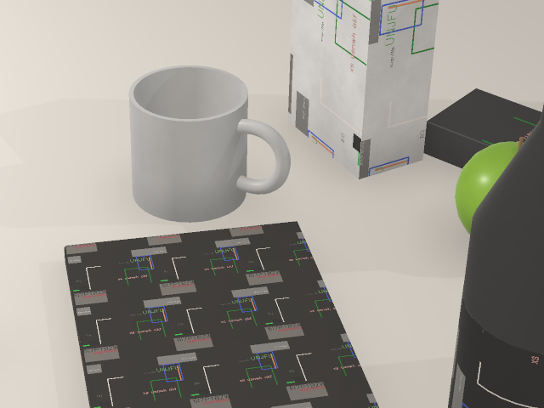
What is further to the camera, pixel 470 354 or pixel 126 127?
pixel 126 127

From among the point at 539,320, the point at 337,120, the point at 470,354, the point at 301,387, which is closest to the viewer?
the point at 539,320

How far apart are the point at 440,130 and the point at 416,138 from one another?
1.9cm

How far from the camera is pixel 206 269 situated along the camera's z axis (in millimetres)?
828

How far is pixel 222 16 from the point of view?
1.17m

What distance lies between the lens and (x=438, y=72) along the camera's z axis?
1.09m

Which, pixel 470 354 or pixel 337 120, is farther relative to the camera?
pixel 337 120

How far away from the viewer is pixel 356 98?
91.9 centimetres

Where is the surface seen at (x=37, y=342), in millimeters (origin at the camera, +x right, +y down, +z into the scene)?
(-138, 82, 784)

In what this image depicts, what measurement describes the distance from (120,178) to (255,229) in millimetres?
126

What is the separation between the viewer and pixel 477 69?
1.10m

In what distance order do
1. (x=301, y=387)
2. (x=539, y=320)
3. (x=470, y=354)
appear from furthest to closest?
(x=301, y=387) > (x=470, y=354) > (x=539, y=320)

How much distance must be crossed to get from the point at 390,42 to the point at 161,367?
289mm

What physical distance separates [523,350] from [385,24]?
383 millimetres

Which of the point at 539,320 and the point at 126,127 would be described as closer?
the point at 539,320

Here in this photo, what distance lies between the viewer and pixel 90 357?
754 mm

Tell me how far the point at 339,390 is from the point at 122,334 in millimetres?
132

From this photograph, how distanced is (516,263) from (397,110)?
16.05 inches

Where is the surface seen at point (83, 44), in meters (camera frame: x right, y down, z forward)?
(-0.158, -0.134, 1.118)

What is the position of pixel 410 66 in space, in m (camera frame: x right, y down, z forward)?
(0.096, -0.095, 0.918)

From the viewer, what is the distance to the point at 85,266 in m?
0.83

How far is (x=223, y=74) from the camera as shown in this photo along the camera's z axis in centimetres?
91.2

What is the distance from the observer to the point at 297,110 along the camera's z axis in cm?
99.7
